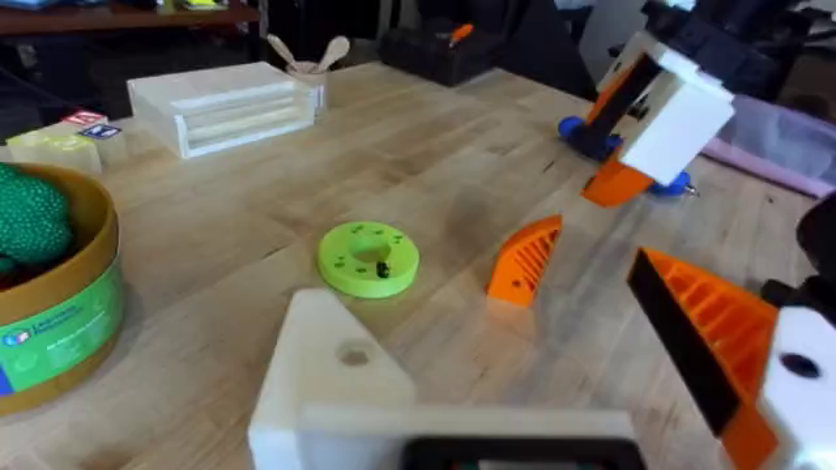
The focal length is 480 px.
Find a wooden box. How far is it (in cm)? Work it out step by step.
Location: (210, 110)
Opposite edges: (139, 121), (315, 97)
Span in pixels = √((315 − 139)² + (121 − 97)²) = 178 px
True span ≈ 20.8 cm
Distance = focal length × true span ÷ span in pixels = 480 × 20.8 ÷ 178 = 56.1 cm
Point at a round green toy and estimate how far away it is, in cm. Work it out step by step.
Location: (370, 256)
Opposite edges: (319, 255), (418, 264)
Span in pixels = √((418 − 319)² + (264 − 255)²) = 99 px
True span ≈ 8.6 cm
Distance = focal length × true span ÷ span in pixels = 480 × 8.6 ÷ 99 = 41.7 cm
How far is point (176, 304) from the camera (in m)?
0.360
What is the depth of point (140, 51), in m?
2.677
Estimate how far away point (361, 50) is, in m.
2.332
